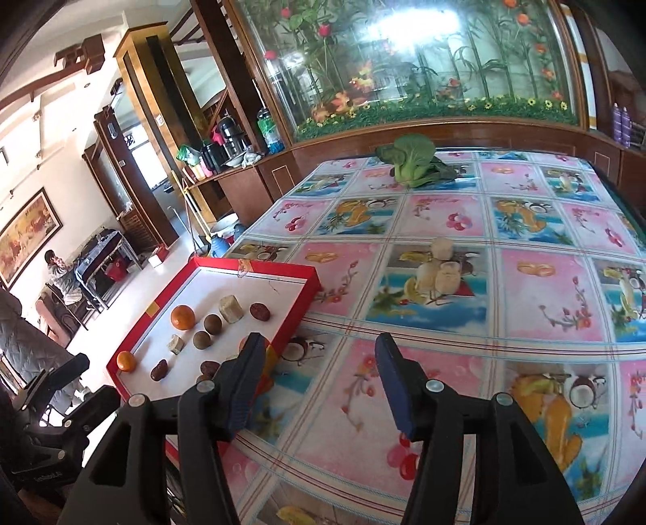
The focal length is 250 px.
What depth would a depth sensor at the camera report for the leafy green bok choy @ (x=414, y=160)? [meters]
Approx. 0.388 m.
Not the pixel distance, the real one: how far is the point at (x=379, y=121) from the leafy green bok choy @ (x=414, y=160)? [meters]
Approx. 0.944 m.
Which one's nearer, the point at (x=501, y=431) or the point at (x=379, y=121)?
The point at (x=501, y=431).
